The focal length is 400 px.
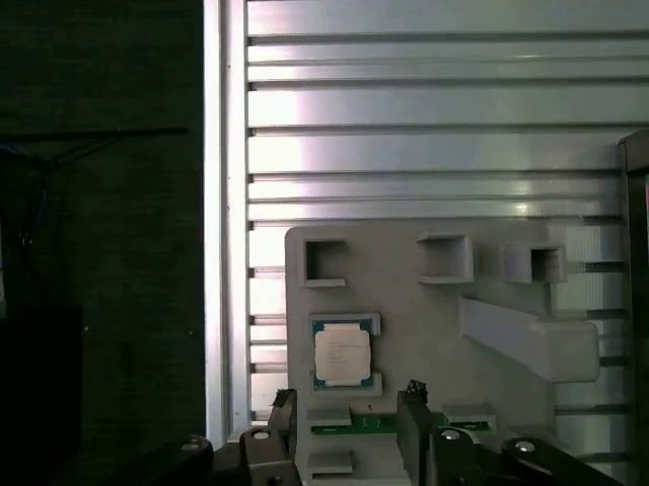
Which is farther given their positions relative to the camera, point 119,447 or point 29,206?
point 119,447

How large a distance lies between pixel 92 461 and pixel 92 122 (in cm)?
100.6

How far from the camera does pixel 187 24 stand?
118.9cm

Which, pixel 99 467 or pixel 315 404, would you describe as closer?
pixel 315 404

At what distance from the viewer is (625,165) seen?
32.2 cm

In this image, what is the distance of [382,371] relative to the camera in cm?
32.7

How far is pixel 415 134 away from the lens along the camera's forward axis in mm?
340

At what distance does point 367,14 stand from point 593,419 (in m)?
0.393

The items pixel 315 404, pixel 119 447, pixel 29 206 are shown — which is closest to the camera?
pixel 315 404

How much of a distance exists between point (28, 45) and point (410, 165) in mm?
1413

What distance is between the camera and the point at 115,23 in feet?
3.936

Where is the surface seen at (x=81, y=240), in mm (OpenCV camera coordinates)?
(-718, -24, 1184)

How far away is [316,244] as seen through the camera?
33.2cm

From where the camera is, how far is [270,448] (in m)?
0.105

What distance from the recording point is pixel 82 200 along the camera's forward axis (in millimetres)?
1187

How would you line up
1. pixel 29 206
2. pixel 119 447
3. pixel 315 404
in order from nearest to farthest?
pixel 315 404
pixel 29 206
pixel 119 447

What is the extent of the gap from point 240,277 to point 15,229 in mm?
1085

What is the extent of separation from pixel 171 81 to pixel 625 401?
127.2 cm

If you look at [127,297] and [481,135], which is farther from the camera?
[127,297]

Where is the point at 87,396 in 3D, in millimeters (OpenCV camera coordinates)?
(-692, 435, 1167)

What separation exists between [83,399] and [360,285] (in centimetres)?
118.9

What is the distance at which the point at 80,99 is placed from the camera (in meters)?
1.199

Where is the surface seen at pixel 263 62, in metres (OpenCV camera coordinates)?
(-0.052, -0.161, 0.345)
